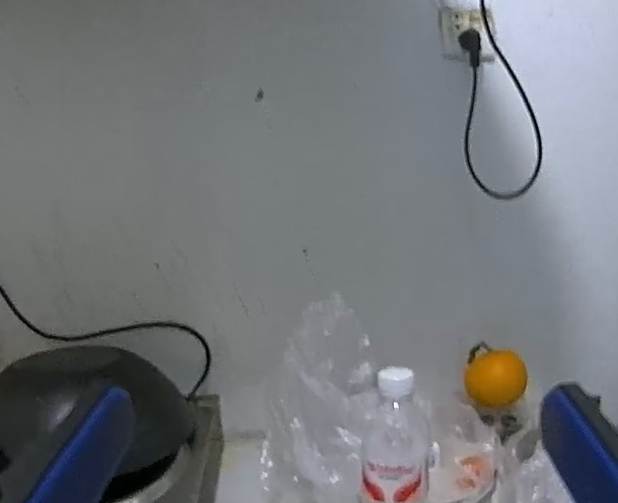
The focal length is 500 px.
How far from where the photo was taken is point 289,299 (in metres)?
0.754

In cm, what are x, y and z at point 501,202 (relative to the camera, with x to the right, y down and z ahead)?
(30.5, -7.9, 74.8)

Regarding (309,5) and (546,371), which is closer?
(309,5)

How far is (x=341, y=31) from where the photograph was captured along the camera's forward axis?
0.715 metres

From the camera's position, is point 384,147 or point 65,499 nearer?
point 65,499

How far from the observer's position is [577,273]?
0.763 m

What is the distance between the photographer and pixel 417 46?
720 millimetres

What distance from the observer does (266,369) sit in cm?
76.4

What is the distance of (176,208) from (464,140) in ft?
1.498

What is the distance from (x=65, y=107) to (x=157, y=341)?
405 mm

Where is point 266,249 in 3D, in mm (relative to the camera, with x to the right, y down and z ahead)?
(-64, -4, 745)

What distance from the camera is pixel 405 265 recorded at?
0.753m

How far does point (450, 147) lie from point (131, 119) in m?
0.497

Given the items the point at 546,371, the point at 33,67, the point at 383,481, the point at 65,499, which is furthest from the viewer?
the point at 546,371

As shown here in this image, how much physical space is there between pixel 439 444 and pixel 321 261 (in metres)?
0.327

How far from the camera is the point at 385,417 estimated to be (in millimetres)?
417

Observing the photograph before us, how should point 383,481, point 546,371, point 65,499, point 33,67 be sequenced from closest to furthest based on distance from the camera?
point 65,499 < point 383,481 < point 33,67 < point 546,371

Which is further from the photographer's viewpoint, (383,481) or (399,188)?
(399,188)

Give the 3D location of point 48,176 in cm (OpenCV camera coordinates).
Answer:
(-42.4, -11.9, 72.1)

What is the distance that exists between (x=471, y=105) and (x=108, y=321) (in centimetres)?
66.2

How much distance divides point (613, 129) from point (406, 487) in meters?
0.709

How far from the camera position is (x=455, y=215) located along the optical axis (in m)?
0.748

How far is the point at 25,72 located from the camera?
0.702 m
